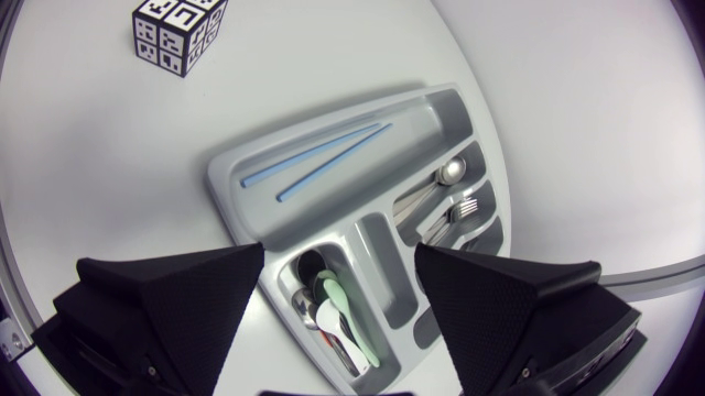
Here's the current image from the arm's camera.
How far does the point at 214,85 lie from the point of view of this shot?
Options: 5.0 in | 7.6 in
7.6 in
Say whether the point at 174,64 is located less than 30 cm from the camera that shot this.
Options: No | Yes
Yes
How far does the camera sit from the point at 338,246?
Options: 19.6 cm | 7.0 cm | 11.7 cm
19.6 cm
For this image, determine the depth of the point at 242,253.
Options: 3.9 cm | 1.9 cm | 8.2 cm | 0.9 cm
8.2 cm
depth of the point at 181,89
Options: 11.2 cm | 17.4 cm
17.4 cm
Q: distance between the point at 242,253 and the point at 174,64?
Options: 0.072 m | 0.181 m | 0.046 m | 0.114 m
0.181 m
